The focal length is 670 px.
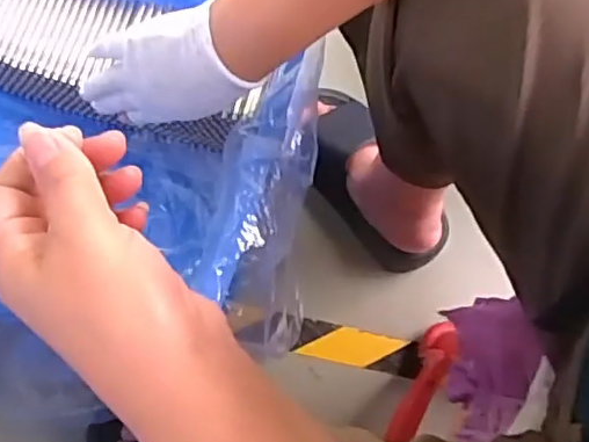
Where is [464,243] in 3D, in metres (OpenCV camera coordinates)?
(0.186, 0.024, 0.780)

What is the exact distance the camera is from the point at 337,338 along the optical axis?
2.581 ft

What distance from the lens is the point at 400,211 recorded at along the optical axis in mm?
739

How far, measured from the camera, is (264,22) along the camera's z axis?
0.429m

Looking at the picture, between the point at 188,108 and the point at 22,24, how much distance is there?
0.194 metres

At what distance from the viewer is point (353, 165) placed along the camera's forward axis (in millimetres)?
757

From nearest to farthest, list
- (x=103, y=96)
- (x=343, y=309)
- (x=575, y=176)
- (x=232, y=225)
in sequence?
(x=575, y=176)
(x=232, y=225)
(x=103, y=96)
(x=343, y=309)

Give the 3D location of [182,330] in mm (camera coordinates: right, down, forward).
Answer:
(-39, 38, 230)

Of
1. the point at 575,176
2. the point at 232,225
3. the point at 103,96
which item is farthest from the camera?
the point at 103,96

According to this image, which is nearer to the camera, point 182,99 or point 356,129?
point 182,99

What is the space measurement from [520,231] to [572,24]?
139mm

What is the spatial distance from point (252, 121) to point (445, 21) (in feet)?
0.565

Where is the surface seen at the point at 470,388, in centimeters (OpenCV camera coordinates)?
(13.9, 13.4, 57.1)

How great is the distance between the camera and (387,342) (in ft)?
2.598

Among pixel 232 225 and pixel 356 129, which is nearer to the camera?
pixel 232 225

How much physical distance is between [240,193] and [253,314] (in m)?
0.296

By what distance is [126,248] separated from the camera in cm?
23.4

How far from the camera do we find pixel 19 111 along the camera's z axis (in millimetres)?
609

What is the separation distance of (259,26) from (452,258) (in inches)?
17.26

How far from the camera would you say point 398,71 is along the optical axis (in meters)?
0.470

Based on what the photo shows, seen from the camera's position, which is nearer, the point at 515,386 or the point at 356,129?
the point at 515,386

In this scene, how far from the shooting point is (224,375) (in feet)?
0.780

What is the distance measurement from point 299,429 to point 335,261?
55.5cm
